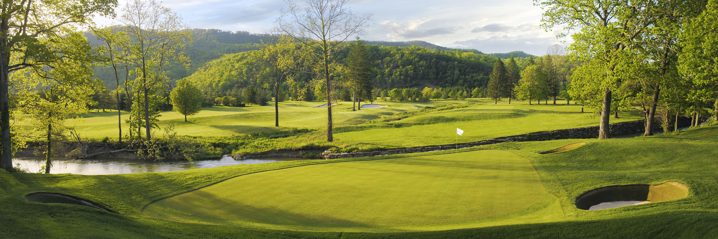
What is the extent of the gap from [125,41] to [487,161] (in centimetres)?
2551

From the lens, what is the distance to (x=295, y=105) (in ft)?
217

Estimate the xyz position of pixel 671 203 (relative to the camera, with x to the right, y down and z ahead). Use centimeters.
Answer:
(753, 204, 821)

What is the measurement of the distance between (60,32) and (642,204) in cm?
2003

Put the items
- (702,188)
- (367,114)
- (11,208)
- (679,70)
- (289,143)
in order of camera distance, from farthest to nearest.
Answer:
(367,114)
(289,143)
(679,70)
(702,188)
(11,208)

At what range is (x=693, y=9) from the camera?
16.6m

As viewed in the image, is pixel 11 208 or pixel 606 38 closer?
pixel 11 208

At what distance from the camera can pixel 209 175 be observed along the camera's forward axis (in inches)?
494

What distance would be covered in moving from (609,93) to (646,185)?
37.2 ft

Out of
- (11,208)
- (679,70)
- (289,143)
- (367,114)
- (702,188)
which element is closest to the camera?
(11,208)

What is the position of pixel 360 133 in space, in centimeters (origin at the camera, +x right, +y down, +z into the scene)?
(15, 125, 3072)

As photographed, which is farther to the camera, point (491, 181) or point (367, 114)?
point (367, 114)

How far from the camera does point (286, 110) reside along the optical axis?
168 ft

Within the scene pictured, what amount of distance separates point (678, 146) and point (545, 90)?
2063 inches

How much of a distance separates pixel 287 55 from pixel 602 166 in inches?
865

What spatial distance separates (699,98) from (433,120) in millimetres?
22233

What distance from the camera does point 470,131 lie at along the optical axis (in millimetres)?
28907

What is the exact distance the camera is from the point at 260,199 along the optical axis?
9.71 metres

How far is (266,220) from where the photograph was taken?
7.94 m

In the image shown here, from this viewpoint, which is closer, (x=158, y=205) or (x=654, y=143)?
(x=158, y=205)

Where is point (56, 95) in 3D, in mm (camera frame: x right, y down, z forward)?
(-17071, -1381, 18817)

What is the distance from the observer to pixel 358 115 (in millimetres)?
42815

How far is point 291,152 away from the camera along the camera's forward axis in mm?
25581
